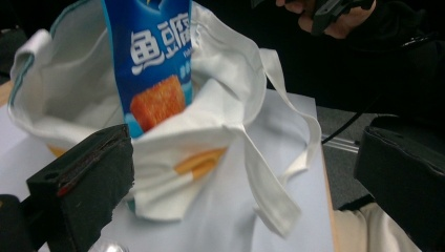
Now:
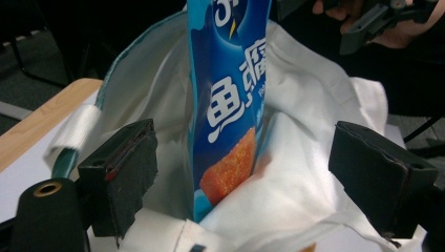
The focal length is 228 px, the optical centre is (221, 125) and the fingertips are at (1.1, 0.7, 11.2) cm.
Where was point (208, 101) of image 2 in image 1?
[130, 43]
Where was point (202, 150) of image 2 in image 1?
[126, 78]
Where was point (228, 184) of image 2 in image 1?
[157, 117]
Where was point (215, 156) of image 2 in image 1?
[140, 87]
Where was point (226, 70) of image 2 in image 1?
[145, 25]
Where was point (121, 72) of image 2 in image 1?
[69, 24]
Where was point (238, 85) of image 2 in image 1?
[157, 38]
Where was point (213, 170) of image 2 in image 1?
[140, 99]
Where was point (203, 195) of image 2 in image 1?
[134, 121]
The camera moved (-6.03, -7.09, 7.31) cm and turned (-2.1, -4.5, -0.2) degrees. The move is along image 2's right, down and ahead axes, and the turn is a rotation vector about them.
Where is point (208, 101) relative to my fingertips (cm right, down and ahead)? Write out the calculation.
In image 1: (130, 43)
Lens distortion: small
Corrected for the turn = (130, 43) rotated by (2.1, 4.5, 0.2) degrees = (149, 36)
Disparity in y = 36 − 101 = -65 px
Pixels from centre = 36 − 125 = -89 px
Depth = (focal length × move down − pixels from centre × move ahead) ÷ disparity = (228 × (-7.09) − (-89) × 7.31) ÷ (-65) = (-1616.52 − (-650.59)) ÷ (-65) = -965.93 ÷ (-65) = 14.9 cm
Right of the camera = (x − centre x) × depth ÷ focal length = (208 − 221) × 14.9 ÷ 228 = -0.8 cm
Down from the camera = (y − centre y) × depth ÷ focal length = (101 − 125) × 14.9 ÷ 228 = -1.6 cm
Offset = (right, down, depth) − fingertips = (-0.8, -1.6, 14.9) − (1.1, 0.7, 11.2) = (-1.9, -2.3, 3.7) cm
Between the fingers? no
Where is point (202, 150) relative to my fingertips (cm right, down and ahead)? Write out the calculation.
In image 1: (126, 78)
Lens distortion: small
Corrected for the turn = (126, 78) rotated by (2.1, 4.5, 0.2) degrees = (146, 70)
Disparity in y = 70 − 150 = -80 px
Pixels from centre = 70 − 125 = -55 px
Depth = (focal length × move down − pixels from centre × move ahead) ÷ disparity = (228 × (-7.09) − (-55) × 7.31) ÷ (-80) = (-1616.52 − (-402.05)) ÷ (-80) = -1214.47 ÷ (-80) = 15.2 cm
Right of the camera = (x − centre x) × depth ÷ focal length = (202 − 221) × 15.2 ÷ 228 = -1.3 cm
Down from the camera = (y − centre y) × depth ÷ focal length = (150 − 125) × 15.2 ÷ 228 = 1.7 cm
Offset = (right, down, depth) − fingertips = (-1.3, 1.7, 15.2) − (1.1, 0.7, 11.2) = (-2.4, 1.0, 4.0) cm
Between the fingers? no
